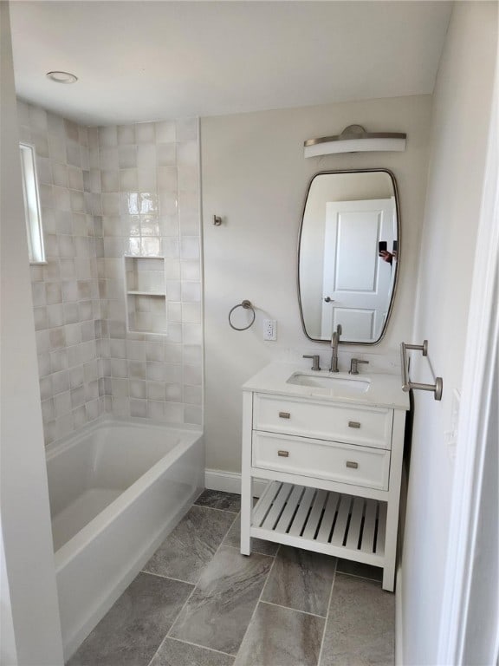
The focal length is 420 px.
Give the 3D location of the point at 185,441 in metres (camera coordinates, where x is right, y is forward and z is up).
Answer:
(-0.39, 2.58, -0.67)

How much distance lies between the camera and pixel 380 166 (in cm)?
212

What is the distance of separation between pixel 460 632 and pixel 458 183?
0.88 meters

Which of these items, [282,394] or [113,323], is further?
[113,323]

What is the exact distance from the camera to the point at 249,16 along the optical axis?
1374 millimetres

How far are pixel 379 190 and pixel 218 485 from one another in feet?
6.61

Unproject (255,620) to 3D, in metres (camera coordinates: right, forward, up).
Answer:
(0.02, 1.74, -1.20)

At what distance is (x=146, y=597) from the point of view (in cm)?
184

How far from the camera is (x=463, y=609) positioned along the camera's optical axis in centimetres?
61

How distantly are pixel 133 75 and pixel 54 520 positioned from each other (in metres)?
2.33

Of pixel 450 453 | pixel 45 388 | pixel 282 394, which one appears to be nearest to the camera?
pixel 450 453

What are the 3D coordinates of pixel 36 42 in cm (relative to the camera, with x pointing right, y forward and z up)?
(-79, 154, 107)

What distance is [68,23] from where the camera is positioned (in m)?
1.43

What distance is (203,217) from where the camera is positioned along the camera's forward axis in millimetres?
2477

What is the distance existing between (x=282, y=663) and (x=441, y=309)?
4.65 ft

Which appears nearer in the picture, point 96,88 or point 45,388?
point 96,88

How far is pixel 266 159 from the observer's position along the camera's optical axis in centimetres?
232

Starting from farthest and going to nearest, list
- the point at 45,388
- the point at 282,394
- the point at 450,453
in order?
the point at 45,388
the point at 282,394
the point at 450,453

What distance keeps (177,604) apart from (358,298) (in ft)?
5.54

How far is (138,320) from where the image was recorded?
2.81m

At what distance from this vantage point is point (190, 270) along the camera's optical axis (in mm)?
2553

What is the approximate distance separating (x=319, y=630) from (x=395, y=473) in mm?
707

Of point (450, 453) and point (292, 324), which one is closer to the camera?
point (450, 453)
